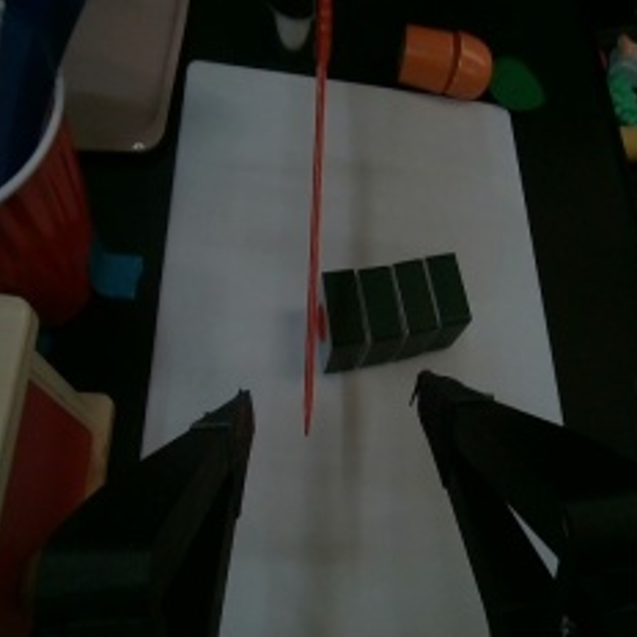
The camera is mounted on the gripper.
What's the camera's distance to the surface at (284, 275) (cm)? The estimated depth of the surface at (284, 275) from the camera is 27.6 cm.
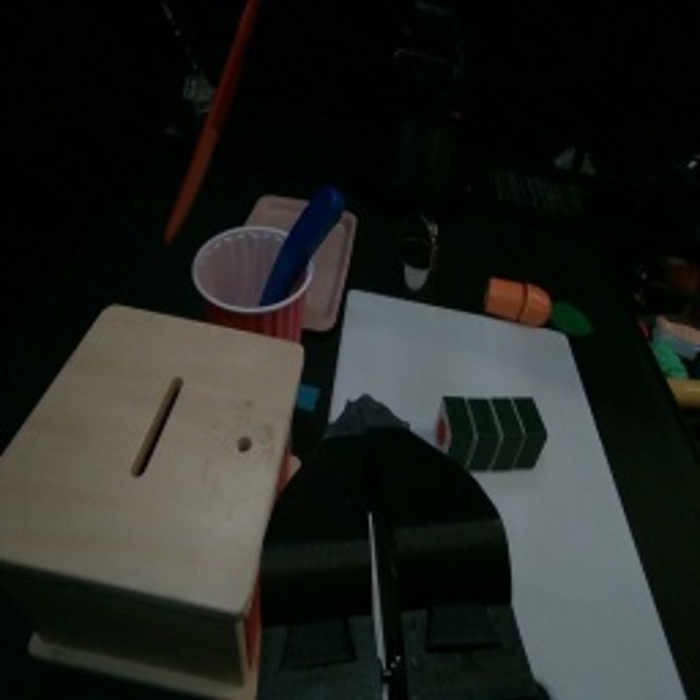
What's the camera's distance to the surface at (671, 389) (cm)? The estimated depth of the surface at (671, 389) from the camera is 46.3 cm.
